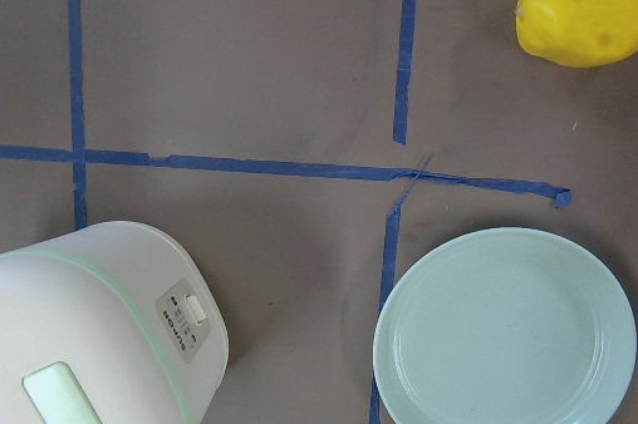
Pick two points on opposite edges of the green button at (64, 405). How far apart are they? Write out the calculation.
Actual size ≈ 2.5 cm
Endpoints: (43, 418), (85, 395)
Size in the image = sqrt((85 - 43)^2 + (418 - 395)^2) = 48 px
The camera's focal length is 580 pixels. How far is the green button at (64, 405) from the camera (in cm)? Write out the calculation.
Distance = focal length * actual size / size in the image = 580 * 2.5 / 48 = 30.2 cm
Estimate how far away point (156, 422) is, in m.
0.304
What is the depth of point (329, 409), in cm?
48.7
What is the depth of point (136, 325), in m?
0.309
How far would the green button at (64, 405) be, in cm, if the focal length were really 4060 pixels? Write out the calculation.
Distance = focal length * actual size / size in the image = 4060 * 2.5 / 48 = 211.5 cm
